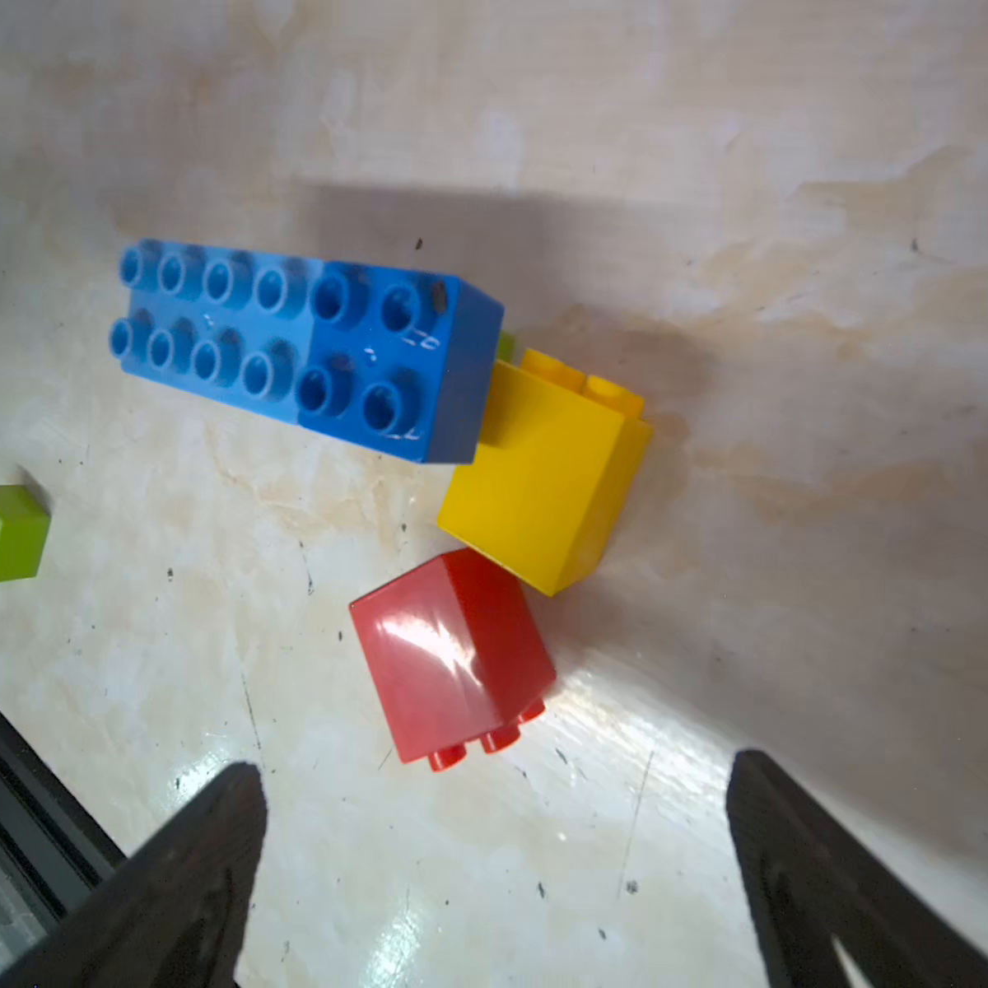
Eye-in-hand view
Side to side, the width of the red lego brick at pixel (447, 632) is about 4.3 cm.
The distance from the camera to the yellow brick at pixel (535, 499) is 11.9 cm.
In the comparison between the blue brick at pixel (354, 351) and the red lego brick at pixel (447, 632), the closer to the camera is the blue brick.
